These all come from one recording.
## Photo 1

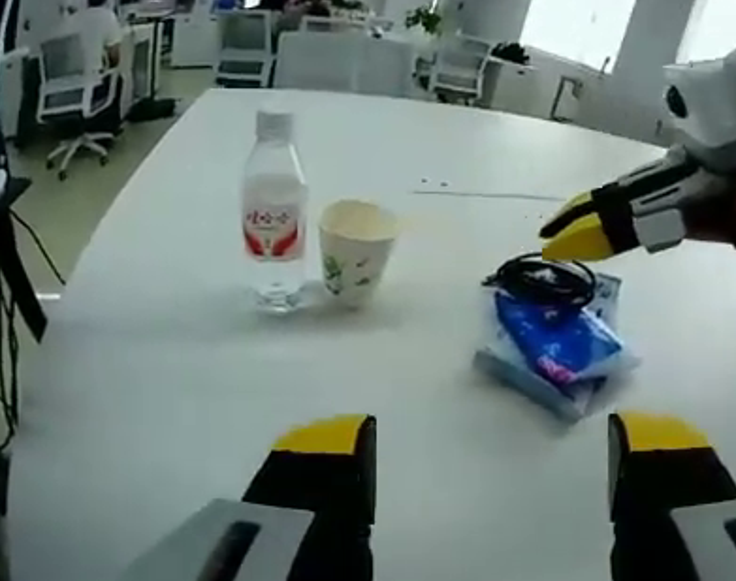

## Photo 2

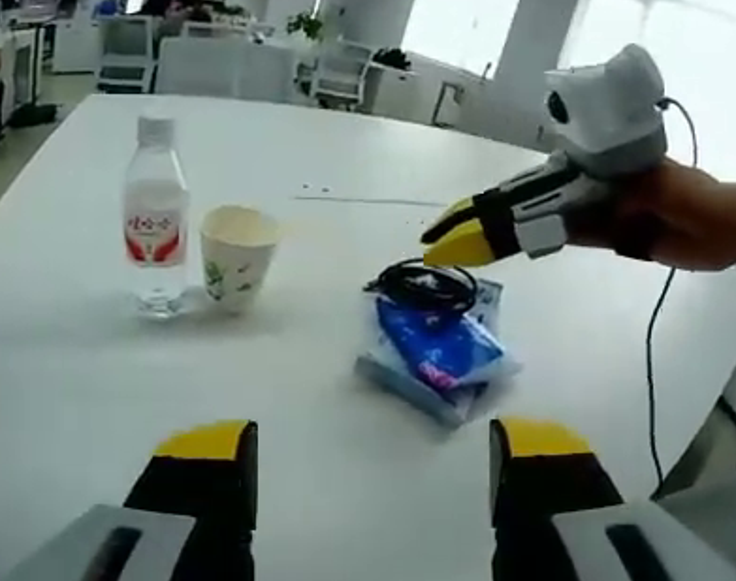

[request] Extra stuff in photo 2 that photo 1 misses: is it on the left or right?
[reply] Right.
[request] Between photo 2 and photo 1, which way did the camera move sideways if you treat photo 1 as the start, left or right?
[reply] Right.
